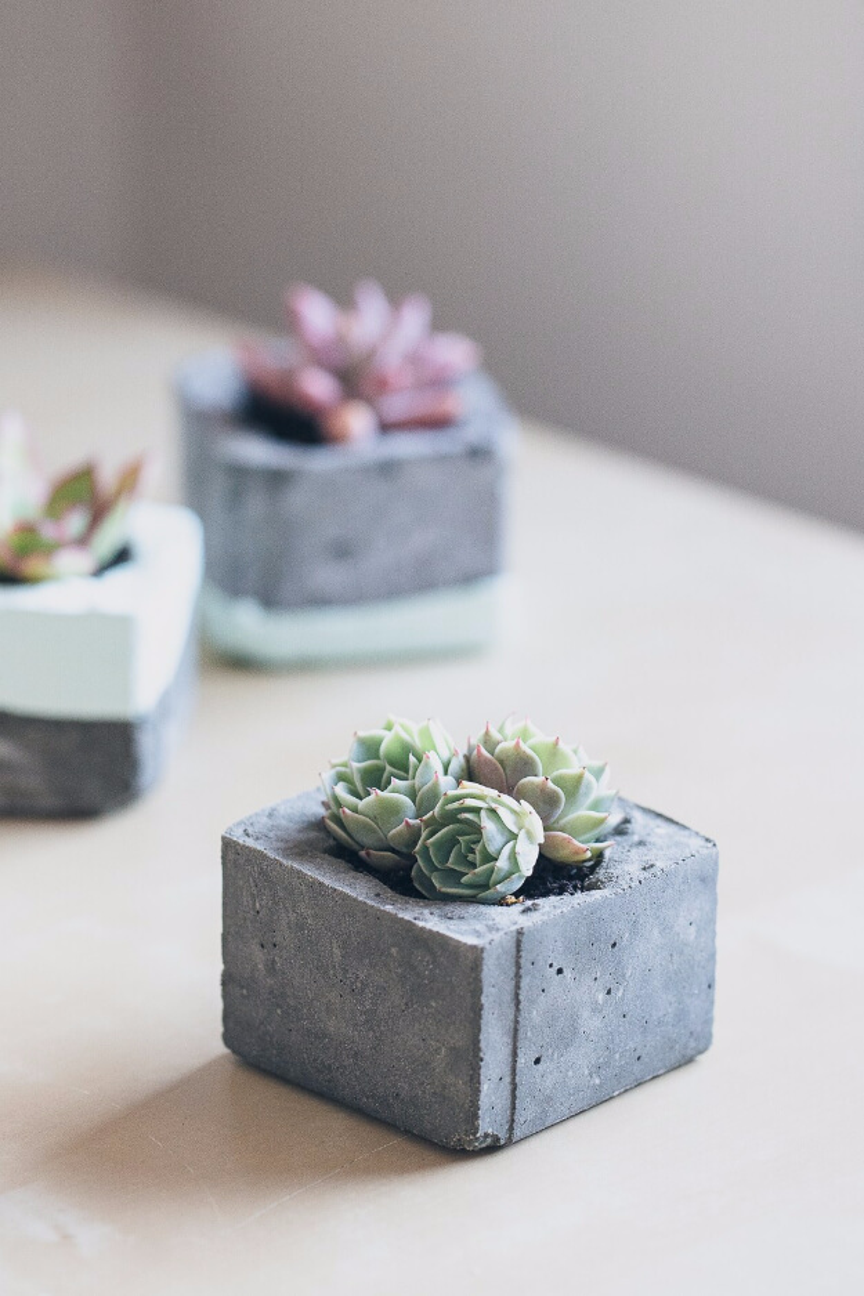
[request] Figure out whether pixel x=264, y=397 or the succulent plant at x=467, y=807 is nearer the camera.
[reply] succulent plant at x=467, y=807
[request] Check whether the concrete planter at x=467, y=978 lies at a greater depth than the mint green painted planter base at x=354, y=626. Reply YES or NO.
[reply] NO
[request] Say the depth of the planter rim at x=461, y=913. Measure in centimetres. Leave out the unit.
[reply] 52.4
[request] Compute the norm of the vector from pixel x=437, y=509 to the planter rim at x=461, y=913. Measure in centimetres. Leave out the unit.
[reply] 28.6
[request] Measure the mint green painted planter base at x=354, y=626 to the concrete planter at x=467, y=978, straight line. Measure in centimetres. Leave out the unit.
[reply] 29.7
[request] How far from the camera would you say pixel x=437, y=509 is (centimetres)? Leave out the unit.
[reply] 79.6
